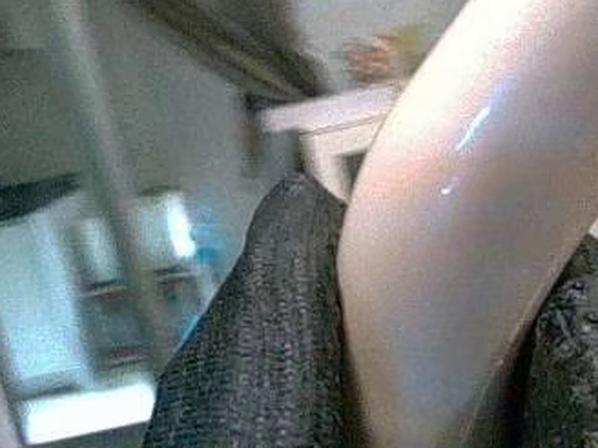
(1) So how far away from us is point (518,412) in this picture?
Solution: ~7.4 cm
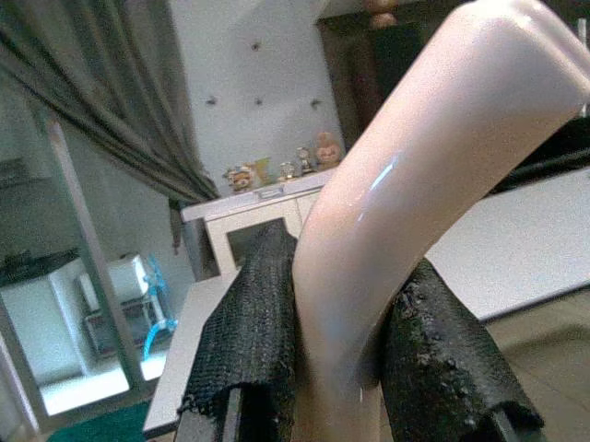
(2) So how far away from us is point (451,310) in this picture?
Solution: ~6.3 cm
